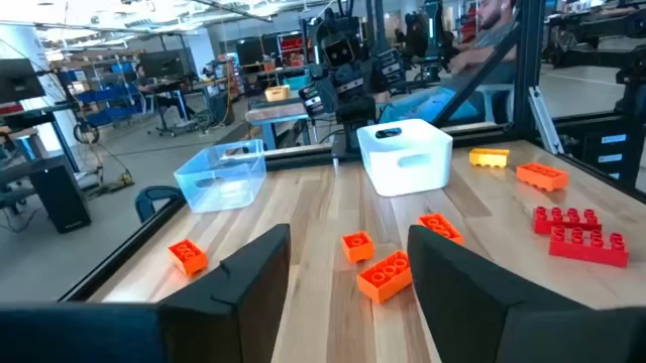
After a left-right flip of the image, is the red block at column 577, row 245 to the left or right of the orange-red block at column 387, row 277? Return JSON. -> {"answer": "left"}
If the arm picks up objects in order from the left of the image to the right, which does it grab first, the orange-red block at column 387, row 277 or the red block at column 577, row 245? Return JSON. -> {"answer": "the orange-red block"}
